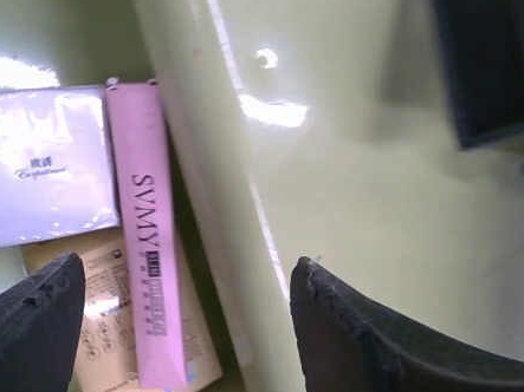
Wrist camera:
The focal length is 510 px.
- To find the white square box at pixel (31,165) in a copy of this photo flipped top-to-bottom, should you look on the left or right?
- Left
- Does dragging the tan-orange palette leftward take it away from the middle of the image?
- Yes
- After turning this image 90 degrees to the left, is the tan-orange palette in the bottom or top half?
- Bottom
